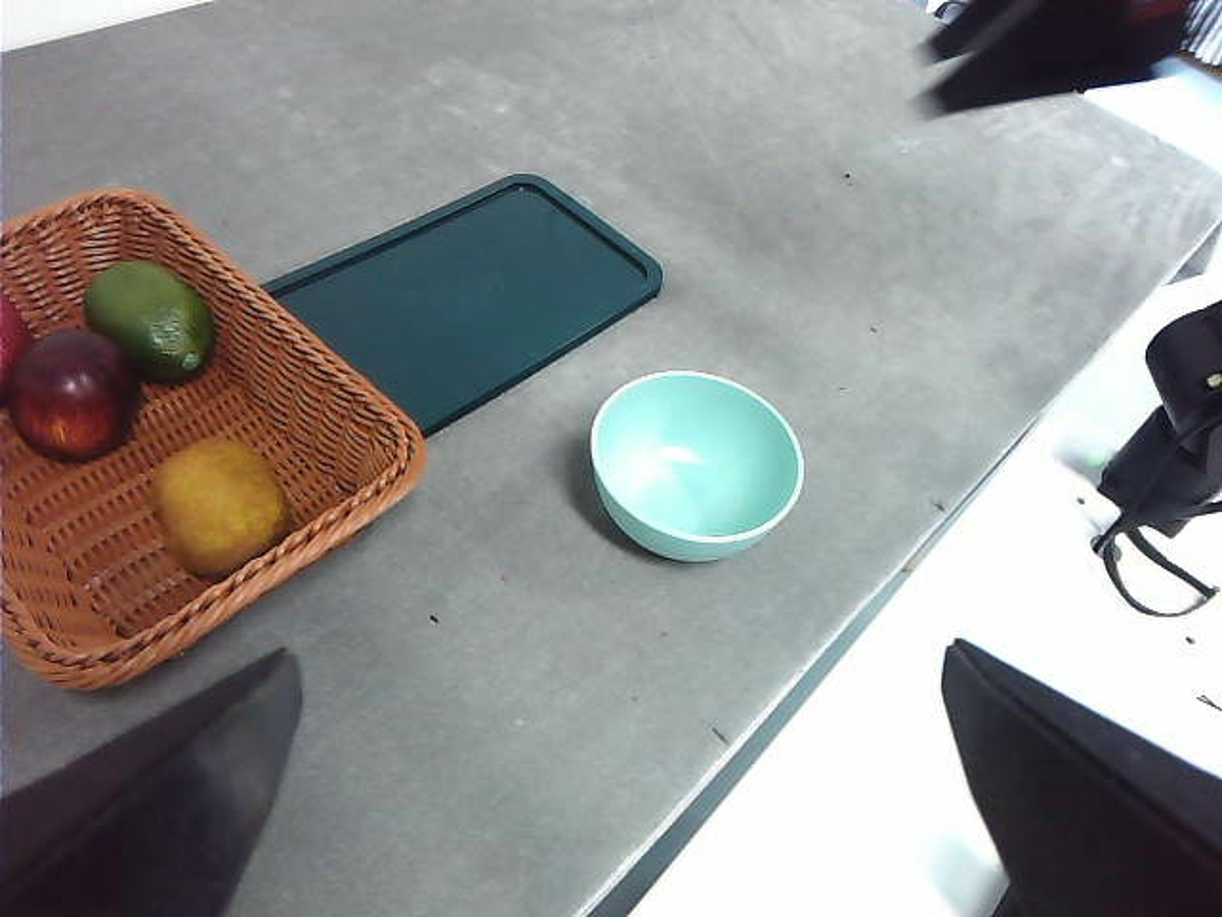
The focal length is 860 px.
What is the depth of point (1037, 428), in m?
0.61
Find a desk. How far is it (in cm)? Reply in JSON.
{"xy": [573, 631], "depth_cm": 45.9}
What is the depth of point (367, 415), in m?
0.45
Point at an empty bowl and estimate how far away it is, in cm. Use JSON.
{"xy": [697, 465], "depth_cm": 53.1}
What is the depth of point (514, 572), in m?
0.47
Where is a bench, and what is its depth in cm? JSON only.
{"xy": [764, 172], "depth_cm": 75.9}
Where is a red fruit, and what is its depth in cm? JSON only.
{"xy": [73, 392], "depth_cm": 43.4}
